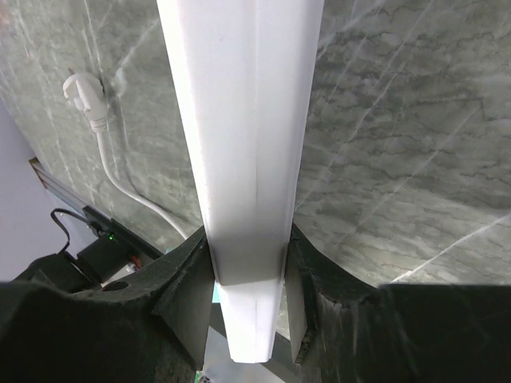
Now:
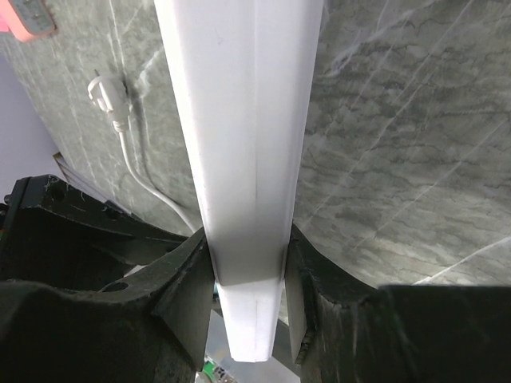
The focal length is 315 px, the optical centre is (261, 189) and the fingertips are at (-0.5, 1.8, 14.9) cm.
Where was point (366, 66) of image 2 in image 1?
[341, 56]
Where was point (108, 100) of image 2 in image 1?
[86, 98]
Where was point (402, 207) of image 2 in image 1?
[381, 200]
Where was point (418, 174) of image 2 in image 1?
[396, 165]
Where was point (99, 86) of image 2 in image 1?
[75, 84]
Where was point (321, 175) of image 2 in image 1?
[301, 170]
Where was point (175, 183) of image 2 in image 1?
[154, 185]
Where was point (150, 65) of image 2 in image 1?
[127, 61]
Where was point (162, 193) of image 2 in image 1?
[142, 196]
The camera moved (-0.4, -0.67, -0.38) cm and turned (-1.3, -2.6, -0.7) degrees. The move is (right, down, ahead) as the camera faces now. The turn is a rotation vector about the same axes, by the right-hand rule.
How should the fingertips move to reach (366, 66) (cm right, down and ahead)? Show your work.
In image 1: (341, 56)
Lens distortion: small
With the camera's turn undone = (341, 56) rotated by (1.3, 2.6, 0.7) degrees = (359, 47)
Shift in y = 47 - 66 = -19 px
Pixels from centre = 47 - 189 = -142 px
Depth = (focal length * move down - pixels from centre * move ahead) / shift = (315 * (-0.67) - (-142) * (-0.38)) / (-19) = (-211.05 - 53.96) / (-19) = -265.01 / (-19) = 13.9 cm
Right of the camera = (x - centre x) * depth / focal length = (366 - 261) * 13.9 / 315 = 4.6 cm
Down from the camera = (y - centre y) * depth / focal length = (66 - 189) * 13.9 / 315 = -5.4 cm
From the fingertips = (right, down, depth) - fingertips = (4.6, -5.4, 13.9) - (-0.5, 1.8, 14.9) = (5.1, -7.2, -1.0) cm
If I closed now, would that point be between the fingertips? no
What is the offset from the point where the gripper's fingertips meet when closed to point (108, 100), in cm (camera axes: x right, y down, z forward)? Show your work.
In image 1: (86, 98)
Lens distortion: small, but there's too little parallax to triangulate reliably
Estimated depth ≈ 27.5 cm
Right of the camera ≈ -13.5 cm
Down from the camera ≈ -7.9 cm
From the fingertips = (right, down, depth) - fingertips = (-13.5, -7.9, 27.5) - (-0.5, 1.8, 14.9) = (-13.0, -9.7, 12.6) cm
If I closed now, would that point be between the fingertips? no
